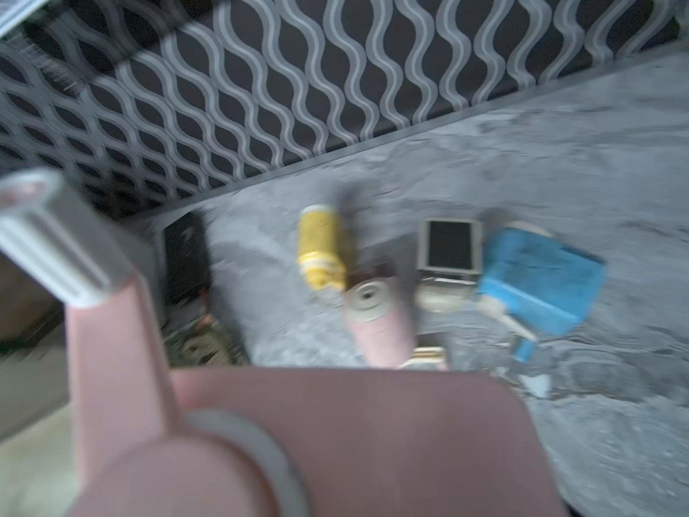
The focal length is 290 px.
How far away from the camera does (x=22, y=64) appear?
0.367 meters

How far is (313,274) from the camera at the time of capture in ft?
0.988

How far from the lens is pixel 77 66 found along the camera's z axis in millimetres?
371

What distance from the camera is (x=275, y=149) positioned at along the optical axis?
1.595 ft

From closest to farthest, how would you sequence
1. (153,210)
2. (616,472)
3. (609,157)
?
(616,472), (609,157), (153,210)

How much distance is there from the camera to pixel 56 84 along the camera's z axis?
0.389m

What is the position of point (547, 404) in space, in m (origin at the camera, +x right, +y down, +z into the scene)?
(0.172, 0.116, 0.259)

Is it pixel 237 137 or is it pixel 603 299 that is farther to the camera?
pixel 237 137

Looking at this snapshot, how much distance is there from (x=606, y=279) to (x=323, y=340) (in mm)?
284

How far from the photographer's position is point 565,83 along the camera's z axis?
383 millimetres

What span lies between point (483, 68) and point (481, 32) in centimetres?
4.2

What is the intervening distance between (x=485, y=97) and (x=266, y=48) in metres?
0.303

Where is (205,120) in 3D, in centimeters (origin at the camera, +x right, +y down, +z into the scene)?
(-22.0, -20.2, 44.0)

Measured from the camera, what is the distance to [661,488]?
22.2 cm

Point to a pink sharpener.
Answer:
(370, 439)

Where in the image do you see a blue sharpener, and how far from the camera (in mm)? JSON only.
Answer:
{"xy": [541, 281], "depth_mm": 240}

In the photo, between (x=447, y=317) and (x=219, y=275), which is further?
(x=219, y=275)

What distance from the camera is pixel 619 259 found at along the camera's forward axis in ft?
0.933

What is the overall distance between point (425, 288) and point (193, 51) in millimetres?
398
